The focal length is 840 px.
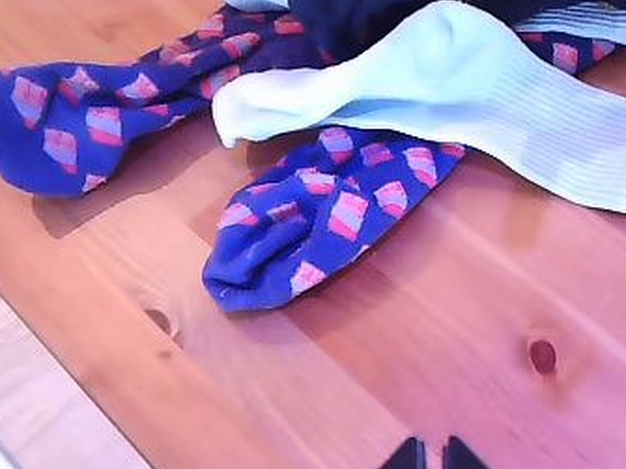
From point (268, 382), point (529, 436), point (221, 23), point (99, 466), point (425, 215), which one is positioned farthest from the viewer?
point (99, 466)

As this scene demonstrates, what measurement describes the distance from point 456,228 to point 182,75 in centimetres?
16.3

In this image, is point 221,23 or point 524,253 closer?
point 524,253

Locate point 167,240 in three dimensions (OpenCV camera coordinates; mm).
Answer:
(-71, 3, 432)

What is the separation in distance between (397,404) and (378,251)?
0.261ft

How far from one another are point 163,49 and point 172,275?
0.138 m

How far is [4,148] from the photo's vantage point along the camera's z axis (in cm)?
43.4

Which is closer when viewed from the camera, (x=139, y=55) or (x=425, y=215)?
(x=425, y=215)

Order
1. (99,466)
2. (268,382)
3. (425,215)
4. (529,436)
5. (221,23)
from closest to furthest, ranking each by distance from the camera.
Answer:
(529,436)
(268,382)
(425,215)
(221,23)
(99,466)

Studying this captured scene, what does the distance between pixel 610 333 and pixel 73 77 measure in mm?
286

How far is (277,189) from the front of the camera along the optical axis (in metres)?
0.399

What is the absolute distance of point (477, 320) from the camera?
375 millimetres

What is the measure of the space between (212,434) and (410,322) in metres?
0.100

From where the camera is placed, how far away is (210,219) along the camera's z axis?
43.4 cm

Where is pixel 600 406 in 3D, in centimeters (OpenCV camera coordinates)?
(12.1, 7.2, 34.2)

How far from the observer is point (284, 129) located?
16.77 inches

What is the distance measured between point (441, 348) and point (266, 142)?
6.02 inches

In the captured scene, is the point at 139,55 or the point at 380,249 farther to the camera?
the point at 139,55

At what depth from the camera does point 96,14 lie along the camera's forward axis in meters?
0.533

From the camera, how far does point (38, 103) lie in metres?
0.438

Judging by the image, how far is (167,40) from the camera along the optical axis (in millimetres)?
511

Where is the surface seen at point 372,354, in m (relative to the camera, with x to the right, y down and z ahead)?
(0.026, 0.054, 0.376)

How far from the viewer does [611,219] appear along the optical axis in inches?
15.36
